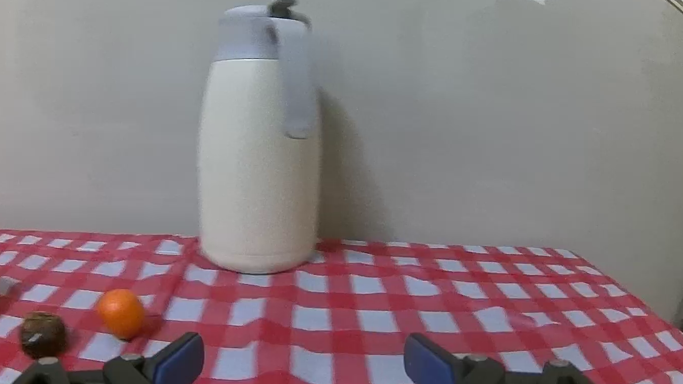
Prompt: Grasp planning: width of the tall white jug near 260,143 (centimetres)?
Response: 12.3 cm

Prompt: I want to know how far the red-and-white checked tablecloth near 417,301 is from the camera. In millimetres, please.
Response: 348 mm

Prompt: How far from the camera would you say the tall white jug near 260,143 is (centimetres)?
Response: 33.5 cm

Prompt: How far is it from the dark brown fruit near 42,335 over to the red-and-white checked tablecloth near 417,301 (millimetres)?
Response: 324 mm

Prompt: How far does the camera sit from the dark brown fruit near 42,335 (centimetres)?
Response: 22.5 cm

